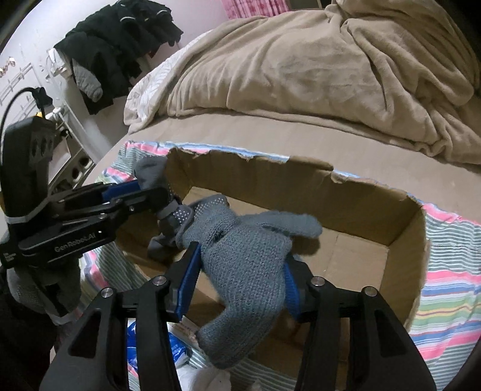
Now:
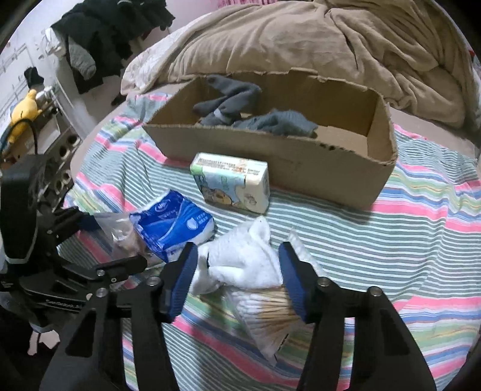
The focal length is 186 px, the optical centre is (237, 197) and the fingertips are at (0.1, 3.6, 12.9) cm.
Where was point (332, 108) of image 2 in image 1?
[348, 214]
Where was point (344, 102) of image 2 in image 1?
[366, 210]
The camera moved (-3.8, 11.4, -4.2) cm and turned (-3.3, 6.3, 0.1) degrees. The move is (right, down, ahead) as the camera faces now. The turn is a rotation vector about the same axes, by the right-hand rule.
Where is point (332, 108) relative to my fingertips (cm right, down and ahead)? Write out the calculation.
Same point in image 1: (348, 214)
Lens distortion: too large to triangulate
Estimated depth ≈ 18.5 cm
Right of the camera ≈ 11.5 cm
Down from the camera ≈ -10.7 cm
Offset = (right, down, depth) − fingertips = (11.5, -10.7, 18.5) − (0.1, 3.6, 12.9) = (11.4, -14.3, 5.6) cm
Would closing now pinch that exact spot? no
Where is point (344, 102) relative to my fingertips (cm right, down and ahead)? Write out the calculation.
Same point in image 1: (366, 210)
Lens distortion: too large to triangulate
Estimated depth ≈ 17.1 cm
Right of the camera ≈ 12.5 cm
Down from the camera ≈ -11.1 cm
Offset = (right, down, depth) − fingertips = (12.5, -11.1, 17.1) − (0.1, 3.6, 12.9) = (12.4, -14.7, 4.2) cm
Would closing now pinch that exact spot? no
